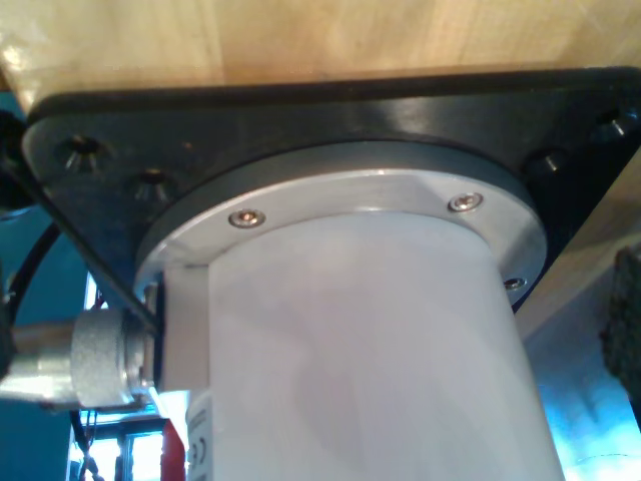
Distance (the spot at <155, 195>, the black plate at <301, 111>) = 1.7 in.
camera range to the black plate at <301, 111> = 5.1 in.
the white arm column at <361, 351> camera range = 5.7 in.
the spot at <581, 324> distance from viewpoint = 10.8 in.
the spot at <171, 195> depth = 5.9 in.
